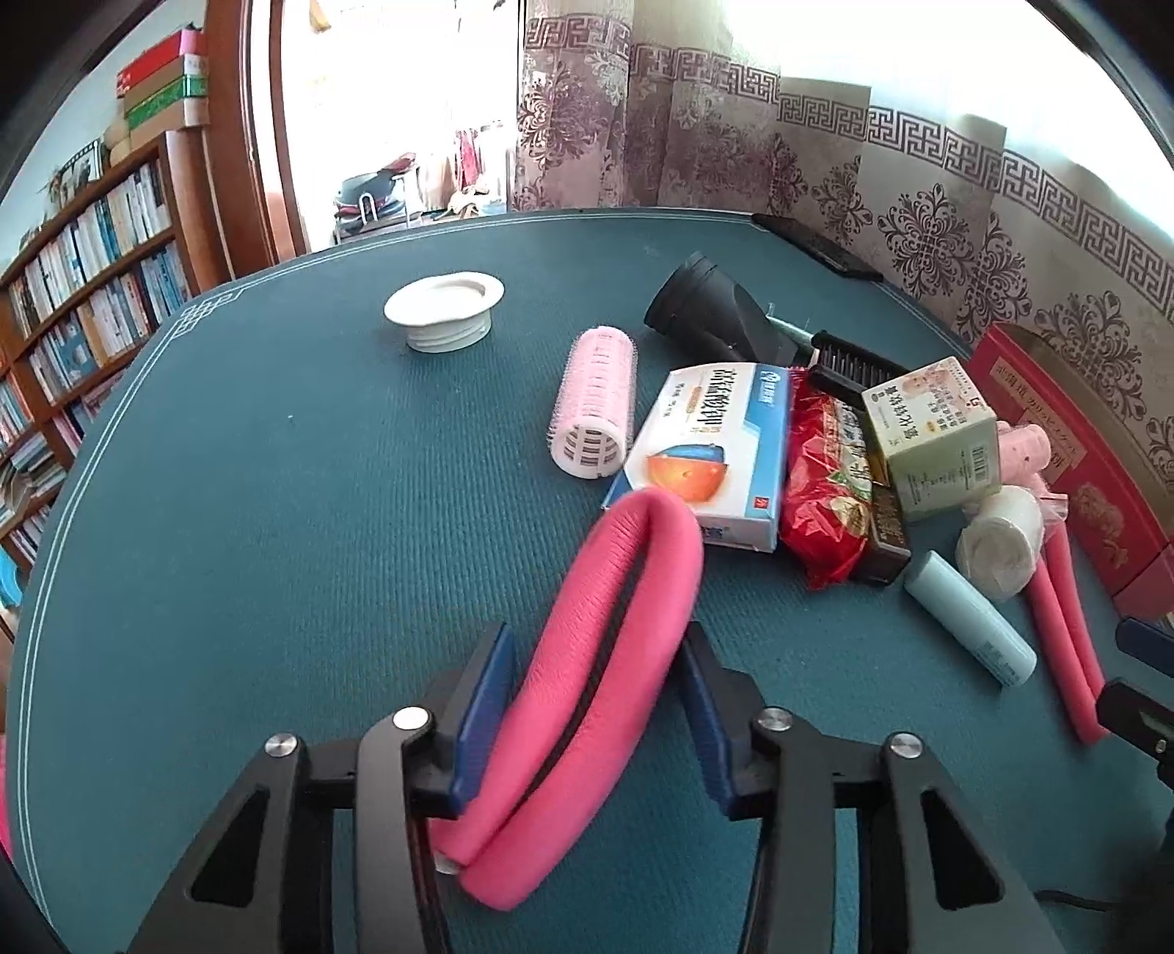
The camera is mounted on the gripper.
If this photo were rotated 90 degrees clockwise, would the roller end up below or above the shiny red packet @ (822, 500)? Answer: above
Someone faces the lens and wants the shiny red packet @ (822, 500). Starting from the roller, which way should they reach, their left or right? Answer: left
